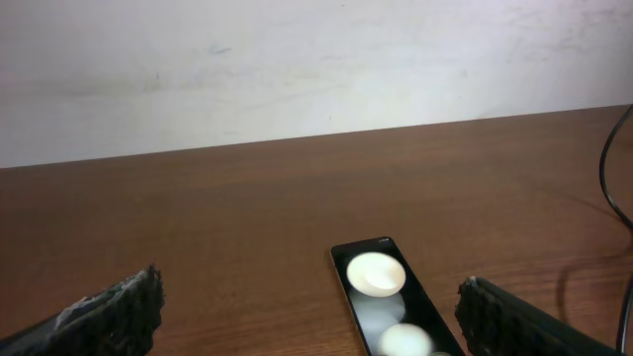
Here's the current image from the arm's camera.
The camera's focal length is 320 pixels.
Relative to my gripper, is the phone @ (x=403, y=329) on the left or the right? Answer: right
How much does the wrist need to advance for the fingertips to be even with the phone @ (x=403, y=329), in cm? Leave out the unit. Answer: 10.9
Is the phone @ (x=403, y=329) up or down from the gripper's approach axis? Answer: down
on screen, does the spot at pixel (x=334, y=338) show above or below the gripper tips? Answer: below
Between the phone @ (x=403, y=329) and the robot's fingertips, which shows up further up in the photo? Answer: the robot's fingertips
